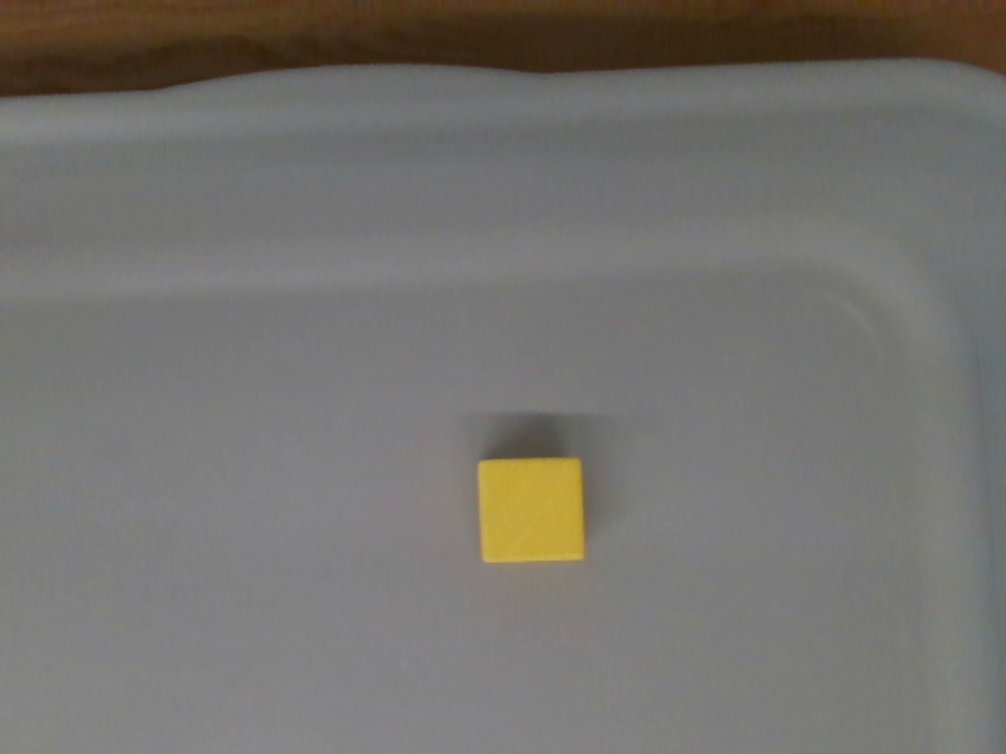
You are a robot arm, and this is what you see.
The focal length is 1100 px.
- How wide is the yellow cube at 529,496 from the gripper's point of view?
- Approximately 42 millimeters.
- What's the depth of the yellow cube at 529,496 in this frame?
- It's roughly 462 millimeters from the lens.
